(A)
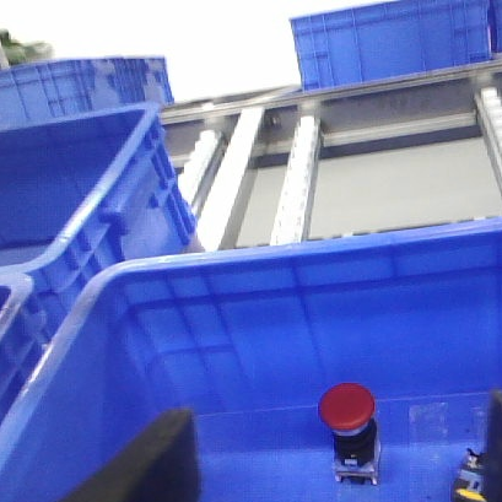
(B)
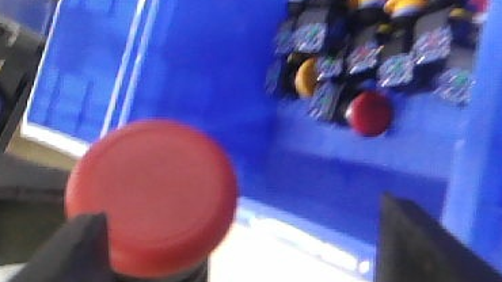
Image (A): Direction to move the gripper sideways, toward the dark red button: right.
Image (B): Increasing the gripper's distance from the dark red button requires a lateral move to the right.
